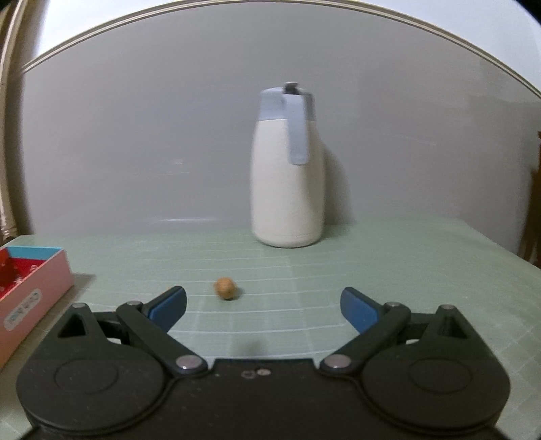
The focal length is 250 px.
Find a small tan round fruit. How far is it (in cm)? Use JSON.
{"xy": [225, 288], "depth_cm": 28.2}
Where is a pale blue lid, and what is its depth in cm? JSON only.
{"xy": [272, 106], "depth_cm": 37.3}
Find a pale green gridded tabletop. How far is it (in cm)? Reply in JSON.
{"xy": [405, 270], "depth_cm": 33.7}
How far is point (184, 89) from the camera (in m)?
0.467
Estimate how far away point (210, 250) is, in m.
0.434
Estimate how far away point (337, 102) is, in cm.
48.1
